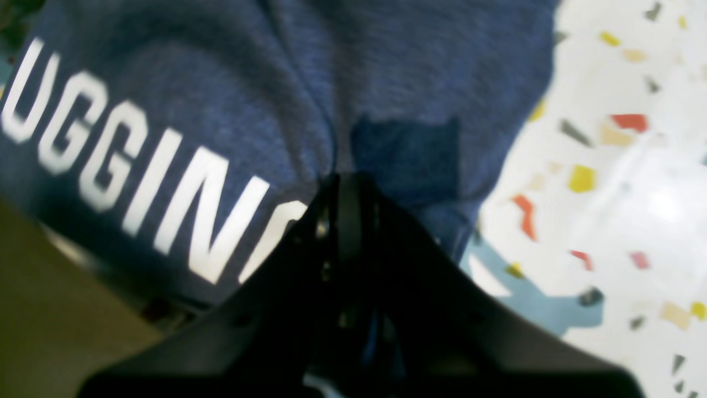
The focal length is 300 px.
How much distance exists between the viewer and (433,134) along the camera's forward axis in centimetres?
12.4

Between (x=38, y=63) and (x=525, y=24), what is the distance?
0.774ft

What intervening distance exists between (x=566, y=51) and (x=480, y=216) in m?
0.090

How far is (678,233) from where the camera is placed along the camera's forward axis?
0.133 metres

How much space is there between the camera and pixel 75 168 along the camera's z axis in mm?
141

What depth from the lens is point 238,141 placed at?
0.401ft

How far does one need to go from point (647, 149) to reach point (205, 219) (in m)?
0.203

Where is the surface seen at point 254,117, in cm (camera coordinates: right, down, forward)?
(-4.0, -3.3, 12.2)

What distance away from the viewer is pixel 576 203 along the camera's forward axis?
0.456 ft

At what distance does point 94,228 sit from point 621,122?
0.251 m

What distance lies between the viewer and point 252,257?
12.8cm

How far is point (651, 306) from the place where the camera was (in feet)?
0.437

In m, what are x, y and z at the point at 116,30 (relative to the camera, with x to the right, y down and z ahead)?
(-0.112, -0.080, 0.141)

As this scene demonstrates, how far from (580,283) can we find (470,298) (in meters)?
0.110

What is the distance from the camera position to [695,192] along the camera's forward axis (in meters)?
0.133

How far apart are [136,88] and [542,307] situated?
0.208m

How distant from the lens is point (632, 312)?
0.440 feet

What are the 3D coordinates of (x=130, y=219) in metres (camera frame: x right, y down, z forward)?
(-0.103, 0.009, 0.138)
